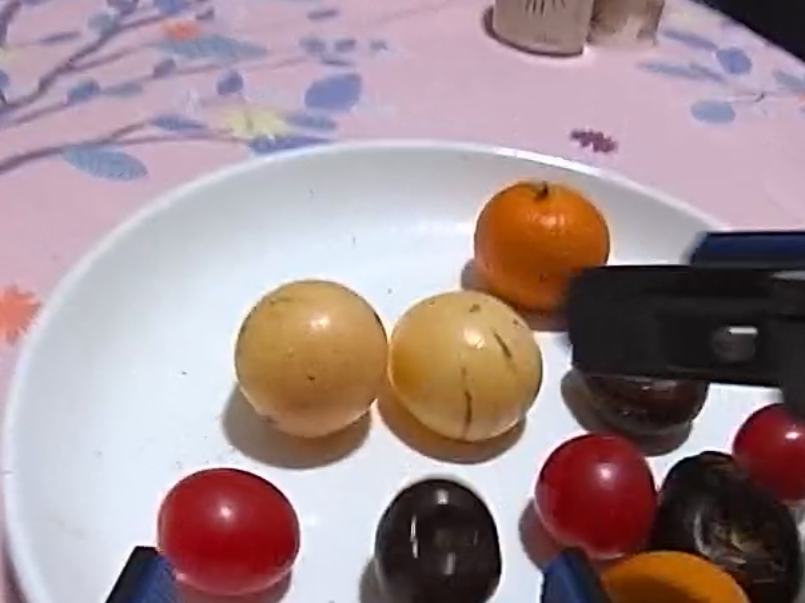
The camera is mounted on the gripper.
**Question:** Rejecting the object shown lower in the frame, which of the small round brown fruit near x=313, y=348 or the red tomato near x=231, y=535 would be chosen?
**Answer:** The small round brown fruit

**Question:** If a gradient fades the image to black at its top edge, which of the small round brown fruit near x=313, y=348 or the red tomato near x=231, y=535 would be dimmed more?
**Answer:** The small round brown fruit

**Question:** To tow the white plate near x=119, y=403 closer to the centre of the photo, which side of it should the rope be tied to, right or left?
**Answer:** Right

